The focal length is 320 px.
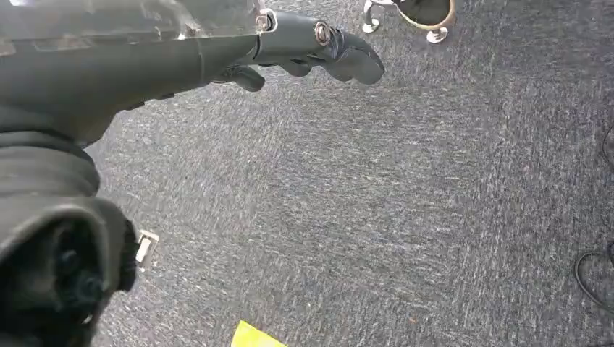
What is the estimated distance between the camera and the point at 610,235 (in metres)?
0.45

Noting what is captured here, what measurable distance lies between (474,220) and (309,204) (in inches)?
13.61

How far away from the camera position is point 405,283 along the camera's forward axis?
1.854 feet

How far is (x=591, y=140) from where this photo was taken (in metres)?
0.51

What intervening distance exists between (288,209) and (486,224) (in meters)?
0.42

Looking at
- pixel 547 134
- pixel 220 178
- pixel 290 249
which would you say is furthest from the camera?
pixel 220 178

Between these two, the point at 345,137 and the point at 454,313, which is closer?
the point at 454,313

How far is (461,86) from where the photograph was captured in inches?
26.26

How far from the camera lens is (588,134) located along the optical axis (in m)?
0.52

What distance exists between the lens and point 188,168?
41.23 inches

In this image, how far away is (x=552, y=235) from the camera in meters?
0.48

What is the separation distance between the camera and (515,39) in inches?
25.50

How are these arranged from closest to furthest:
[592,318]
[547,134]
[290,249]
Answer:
1. [592,318]
2. [547,134]
3. [290,249]

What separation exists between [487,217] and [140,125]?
1.34 metres

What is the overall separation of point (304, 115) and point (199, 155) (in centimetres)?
40.2

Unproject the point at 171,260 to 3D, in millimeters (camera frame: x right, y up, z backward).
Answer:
(-387, -247, -900)

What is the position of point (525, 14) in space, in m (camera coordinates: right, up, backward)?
(0.466, 0.340, -0.661)

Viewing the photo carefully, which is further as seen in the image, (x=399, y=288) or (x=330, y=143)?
(x=330, y=143)

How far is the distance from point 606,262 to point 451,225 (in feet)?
0.68

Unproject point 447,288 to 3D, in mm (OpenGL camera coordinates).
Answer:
(238, -193, -528)

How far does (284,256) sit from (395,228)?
26.0 centimetres

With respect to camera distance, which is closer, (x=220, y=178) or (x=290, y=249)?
(x=290, y=249)

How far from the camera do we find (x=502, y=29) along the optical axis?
26.50 inches
